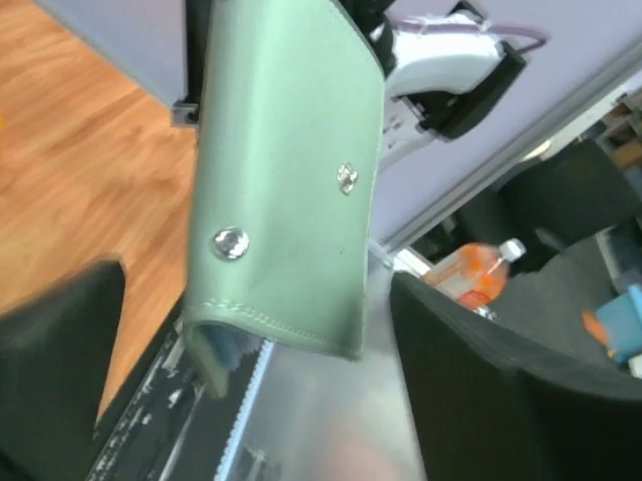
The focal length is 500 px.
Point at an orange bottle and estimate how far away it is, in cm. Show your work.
Location: (469, 275)
Opposite edges: (457, 251), (505, 282)
Apparent size = sqrt((505 - 457)^2 + (282 - 251)^2) = 57 px
Actual size: about 9.3 cm
Depth = focal length * actual size / apparent size = 500 * 9.3 / 57 = 81.6 cm
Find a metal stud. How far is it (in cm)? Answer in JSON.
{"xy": [230, 241], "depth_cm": 10.8}
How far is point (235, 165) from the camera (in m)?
0.112
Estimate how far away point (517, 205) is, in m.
2.550
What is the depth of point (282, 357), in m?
0.684
